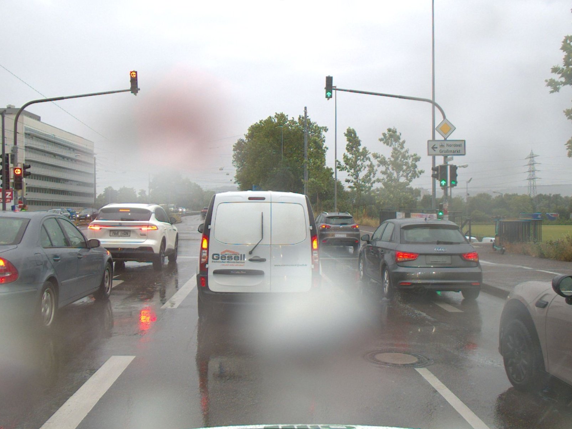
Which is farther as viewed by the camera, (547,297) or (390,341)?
(390,341)

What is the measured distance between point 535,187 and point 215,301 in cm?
1845

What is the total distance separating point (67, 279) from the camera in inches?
296

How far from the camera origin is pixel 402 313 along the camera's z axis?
385 inches

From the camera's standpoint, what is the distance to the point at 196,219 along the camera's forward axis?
7.59 metres

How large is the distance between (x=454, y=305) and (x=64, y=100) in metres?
18.2

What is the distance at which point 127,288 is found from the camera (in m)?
14.0

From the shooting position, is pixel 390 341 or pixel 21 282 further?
pixel 390 341

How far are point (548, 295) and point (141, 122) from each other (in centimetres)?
1132

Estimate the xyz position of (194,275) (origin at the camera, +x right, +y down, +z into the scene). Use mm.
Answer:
(-1209, 763, 7608)

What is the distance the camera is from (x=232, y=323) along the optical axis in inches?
295

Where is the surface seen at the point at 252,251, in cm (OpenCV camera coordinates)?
(-44, 47, 760)

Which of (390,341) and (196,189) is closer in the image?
(196,189)

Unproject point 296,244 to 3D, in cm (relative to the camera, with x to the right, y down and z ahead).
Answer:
(15, 38, 766)

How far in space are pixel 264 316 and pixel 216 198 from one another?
1.61 meters

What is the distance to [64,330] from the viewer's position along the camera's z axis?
6.24m

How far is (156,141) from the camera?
14.2 meters

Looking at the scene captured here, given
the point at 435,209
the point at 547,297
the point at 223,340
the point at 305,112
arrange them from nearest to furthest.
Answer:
the point at 547,297 → the point at 223,340 → the point at 435,209 → the point at 305,112

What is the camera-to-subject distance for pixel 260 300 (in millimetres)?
7612

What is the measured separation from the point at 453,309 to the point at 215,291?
423cm

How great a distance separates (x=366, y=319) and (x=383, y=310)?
209 centimetres

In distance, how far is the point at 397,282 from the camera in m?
9.89

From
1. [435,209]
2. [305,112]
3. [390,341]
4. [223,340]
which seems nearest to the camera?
[223,340]
